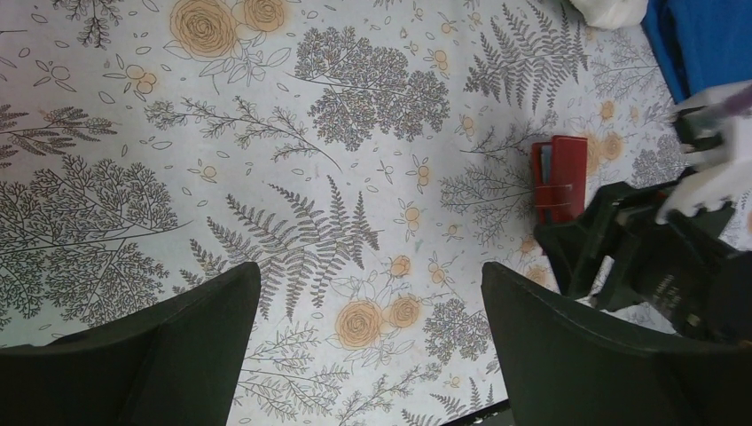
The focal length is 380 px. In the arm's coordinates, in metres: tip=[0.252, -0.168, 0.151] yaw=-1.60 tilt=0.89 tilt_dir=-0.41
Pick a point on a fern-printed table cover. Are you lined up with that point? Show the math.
Fern-printed table cover: pixel (296, 135)
Spot straight below the gripper: (293, 230)
Error right in the image ≈ 0.003 m
Error up in the image ≈ 0.069 m
Image right, in the arm's axes = (cos(yaw), sin(yaw)) = (cos(-1.60), sin(-1.60)) = (-0.029, -1.000)
Image up, in the arm's axes = (-sin(yaw), cos(yaw)) = (1.000, -0.029)
Move = error right × image right + error up × image up = 0.003 × (-0.029, -1.000) + 0.069 × (1.000, -0.029) = (0.069, -0.005) m
Target = tip + move = (0.252, -0.168) + (0.069, -0.005) = (0.321, -0.173) m
Length of the move = √(0.069² + (-0.005)²) = 0.069 m
Lined up (within 0.02 m)? 0.069 ≥ 0.02, so no
